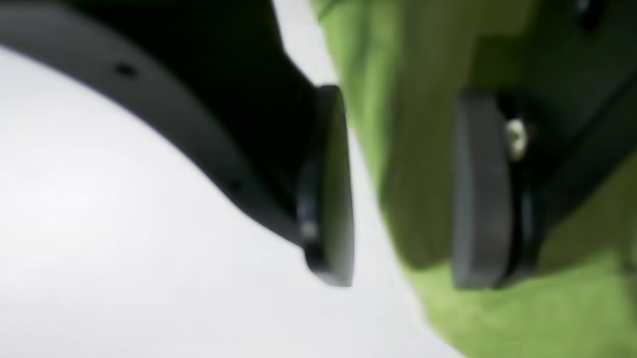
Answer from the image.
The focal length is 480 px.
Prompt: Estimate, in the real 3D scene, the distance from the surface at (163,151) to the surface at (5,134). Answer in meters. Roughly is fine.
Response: 0.04 m

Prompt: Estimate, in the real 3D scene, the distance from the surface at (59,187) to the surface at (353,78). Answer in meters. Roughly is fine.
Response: 0.08 m

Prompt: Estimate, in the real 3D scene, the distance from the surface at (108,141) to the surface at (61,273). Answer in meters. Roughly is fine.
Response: 0.04 m

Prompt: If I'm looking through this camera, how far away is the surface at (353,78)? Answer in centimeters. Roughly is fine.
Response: 13 cm

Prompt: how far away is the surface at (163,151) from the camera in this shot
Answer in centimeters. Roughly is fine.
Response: 14 cm

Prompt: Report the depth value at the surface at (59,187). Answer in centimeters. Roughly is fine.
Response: 14 cm

